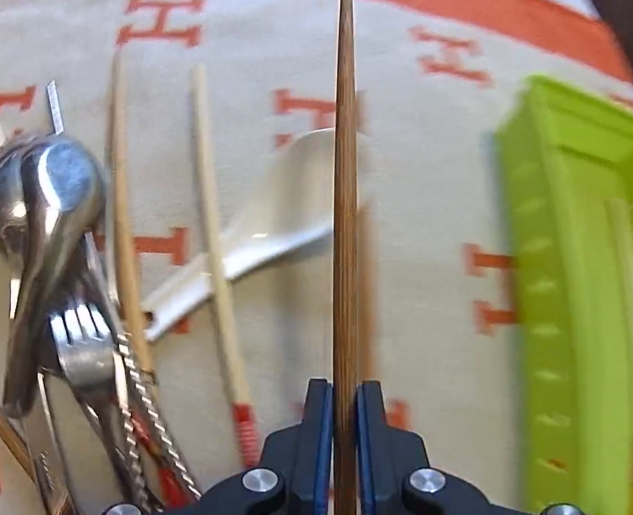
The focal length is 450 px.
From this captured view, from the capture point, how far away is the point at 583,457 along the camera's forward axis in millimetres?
134

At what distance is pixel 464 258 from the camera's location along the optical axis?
0.202 m

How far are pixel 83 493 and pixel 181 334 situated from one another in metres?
0.076

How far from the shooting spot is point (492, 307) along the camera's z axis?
197 millimetres

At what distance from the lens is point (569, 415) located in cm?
14.8

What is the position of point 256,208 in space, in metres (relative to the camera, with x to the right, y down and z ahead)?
(-0.025, -0.020, 0.180)

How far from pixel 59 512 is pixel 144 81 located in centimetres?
19.4

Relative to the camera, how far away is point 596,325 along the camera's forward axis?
205mm

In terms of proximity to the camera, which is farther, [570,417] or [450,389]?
[450,389]

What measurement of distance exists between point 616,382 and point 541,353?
0.073m

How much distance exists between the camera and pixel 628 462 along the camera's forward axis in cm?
18.3

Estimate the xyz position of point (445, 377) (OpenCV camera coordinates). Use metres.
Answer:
(0.055, 0.052, 0.181)

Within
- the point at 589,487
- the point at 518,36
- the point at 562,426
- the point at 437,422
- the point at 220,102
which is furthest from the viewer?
the point at 518,36

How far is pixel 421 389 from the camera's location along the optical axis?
0.178 meters

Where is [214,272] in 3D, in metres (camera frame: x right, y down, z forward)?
(-0.040, 0.006, 0.175)

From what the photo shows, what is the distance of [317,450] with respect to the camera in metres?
0.090

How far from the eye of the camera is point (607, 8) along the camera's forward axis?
0.632 meters

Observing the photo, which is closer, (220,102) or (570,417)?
(570,417)

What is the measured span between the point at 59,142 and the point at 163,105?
0.055 metres

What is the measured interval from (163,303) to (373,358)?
0.086m

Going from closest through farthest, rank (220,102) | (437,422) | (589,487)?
(589,487) < (437,422) < (220,102)

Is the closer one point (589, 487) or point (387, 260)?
point (589, 487)

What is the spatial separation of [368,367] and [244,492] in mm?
108
